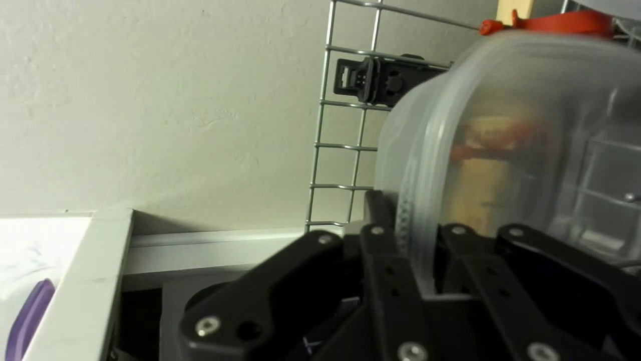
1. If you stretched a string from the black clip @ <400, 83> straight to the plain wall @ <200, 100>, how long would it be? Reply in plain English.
About 22.7 cm, straight-line.
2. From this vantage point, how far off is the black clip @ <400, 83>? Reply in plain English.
Roughly 35.4 cm.
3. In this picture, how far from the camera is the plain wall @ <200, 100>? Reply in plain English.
Its depth is about 42.3 cm.
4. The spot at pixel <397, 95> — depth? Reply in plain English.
Maybe 36.1 cm.
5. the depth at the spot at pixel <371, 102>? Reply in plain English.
The spot at pixel <371, 102> sits about 34.9 cm away.
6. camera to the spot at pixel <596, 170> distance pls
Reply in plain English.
I'd estimate 19.3 cm.
